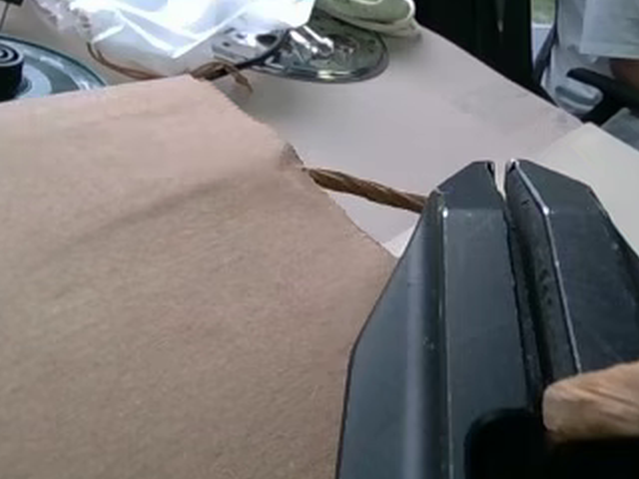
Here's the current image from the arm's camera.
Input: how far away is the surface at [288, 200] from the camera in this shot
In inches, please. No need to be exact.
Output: I'd estimate 5 in.
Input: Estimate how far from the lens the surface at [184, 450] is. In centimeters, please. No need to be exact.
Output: 10 cm, roughly.
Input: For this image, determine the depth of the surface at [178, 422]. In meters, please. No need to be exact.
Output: I'd say 0.10 m.
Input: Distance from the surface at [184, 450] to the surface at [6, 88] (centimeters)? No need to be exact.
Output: ~31 cm
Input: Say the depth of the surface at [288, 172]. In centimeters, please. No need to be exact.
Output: About 14 cm from the camera.
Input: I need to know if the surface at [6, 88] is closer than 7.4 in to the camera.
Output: No
